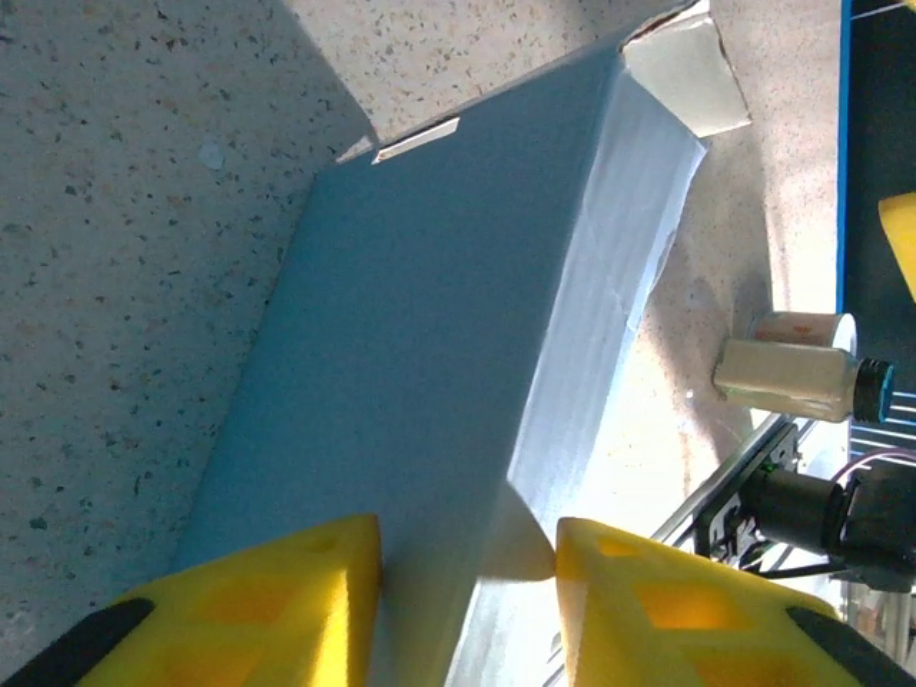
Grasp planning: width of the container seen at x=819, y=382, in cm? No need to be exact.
The container seen at x=819, y=382: about 5 centimeters.

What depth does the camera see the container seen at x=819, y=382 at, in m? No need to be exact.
Somewhere near 0.37 meters.

